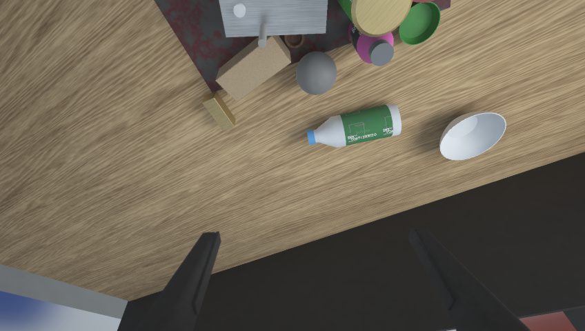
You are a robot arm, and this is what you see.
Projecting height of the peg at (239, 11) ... 0.7 centimetres
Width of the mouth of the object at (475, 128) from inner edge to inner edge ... 11.9 centimetres
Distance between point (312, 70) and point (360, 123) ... 14.5 centimetres
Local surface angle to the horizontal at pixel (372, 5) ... 0 degrees
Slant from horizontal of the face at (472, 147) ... 56 degrees
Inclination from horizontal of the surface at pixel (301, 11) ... 0 degrees
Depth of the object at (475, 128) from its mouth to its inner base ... 4.0 centimetres
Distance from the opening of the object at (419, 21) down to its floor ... 1.5 centimetres
